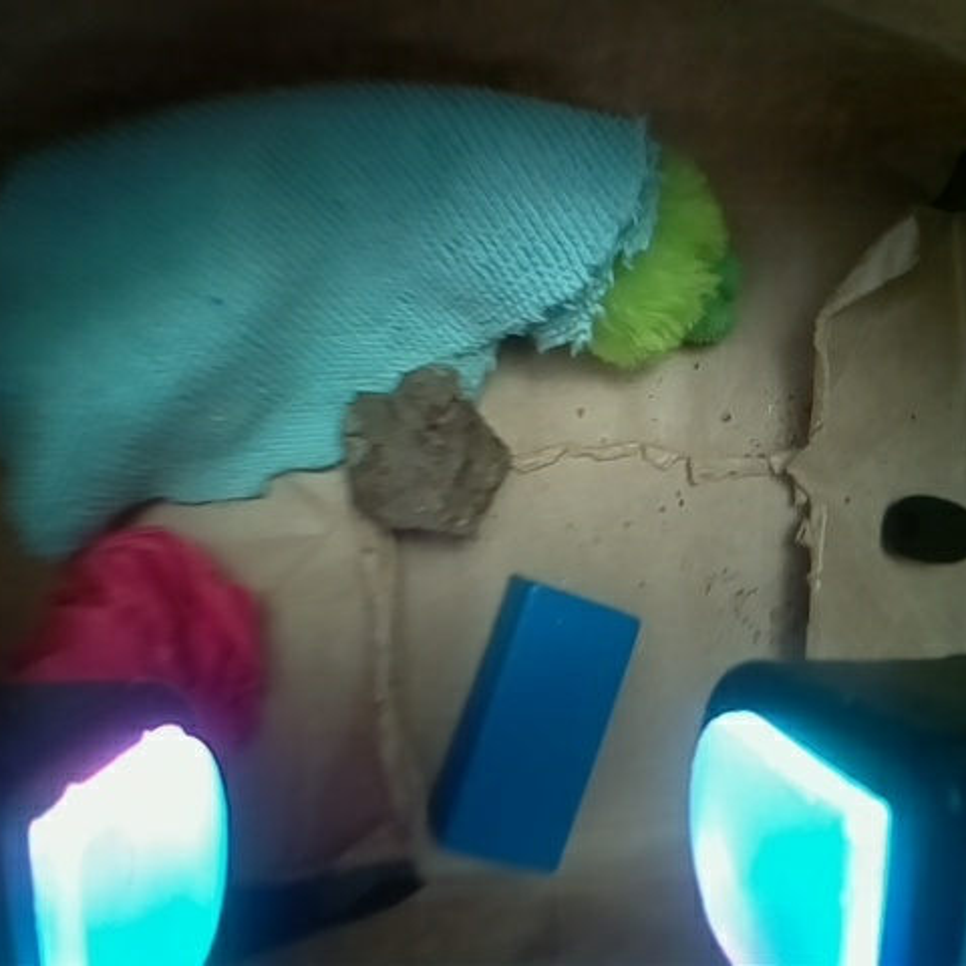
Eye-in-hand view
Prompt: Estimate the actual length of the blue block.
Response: 5.7cm

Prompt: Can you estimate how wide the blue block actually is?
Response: 2.9cm

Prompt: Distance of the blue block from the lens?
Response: 13.7cm

